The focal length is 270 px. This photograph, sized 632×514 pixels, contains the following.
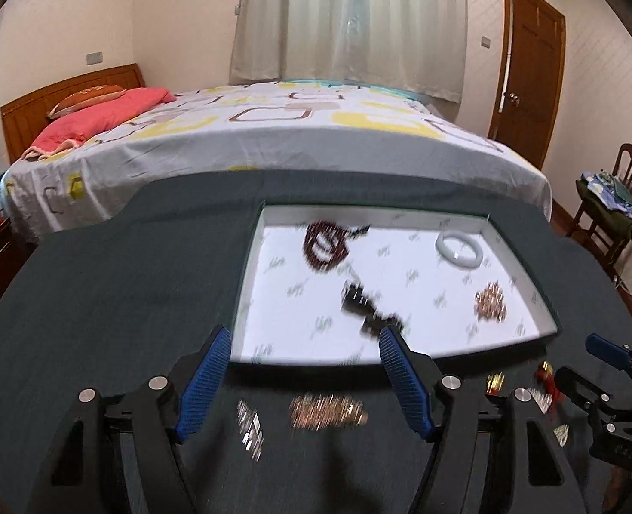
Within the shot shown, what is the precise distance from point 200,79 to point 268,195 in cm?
181.7

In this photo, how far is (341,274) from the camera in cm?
27.3

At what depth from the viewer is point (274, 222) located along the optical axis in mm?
328

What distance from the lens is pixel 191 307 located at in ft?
0.754

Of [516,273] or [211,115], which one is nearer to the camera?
[516,273]

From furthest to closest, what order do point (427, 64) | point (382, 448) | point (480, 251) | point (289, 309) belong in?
point (427, 64) → point (480, 251) → point (289, 309) → point (382, 448)

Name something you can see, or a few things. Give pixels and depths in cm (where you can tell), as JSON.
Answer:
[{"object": "dark red bead string", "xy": [325, 246]}, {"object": "gold chain", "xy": [491, 303]}, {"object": "brown door", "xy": [529, 63]}, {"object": "black cord pendant", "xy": [366, 308]}, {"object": "bed", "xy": [288, 127], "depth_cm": 50.1}, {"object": "white bangle", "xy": [459, 249]}]

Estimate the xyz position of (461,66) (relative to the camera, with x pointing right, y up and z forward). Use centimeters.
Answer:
(107.2, 139.0, 133.2)

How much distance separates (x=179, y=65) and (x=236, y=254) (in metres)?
2.049

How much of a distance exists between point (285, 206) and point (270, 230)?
35 mm

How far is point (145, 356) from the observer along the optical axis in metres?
0.184

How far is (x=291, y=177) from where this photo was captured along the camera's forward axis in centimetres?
47.6

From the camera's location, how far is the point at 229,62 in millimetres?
1448

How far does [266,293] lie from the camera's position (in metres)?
0.248

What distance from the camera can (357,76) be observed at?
147.7 centimetres

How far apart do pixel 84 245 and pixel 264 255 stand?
296 millimetres

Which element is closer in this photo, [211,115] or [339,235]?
[339,235]

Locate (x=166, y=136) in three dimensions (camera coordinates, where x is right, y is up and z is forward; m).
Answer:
(-0.349, 0.289, 0.507)
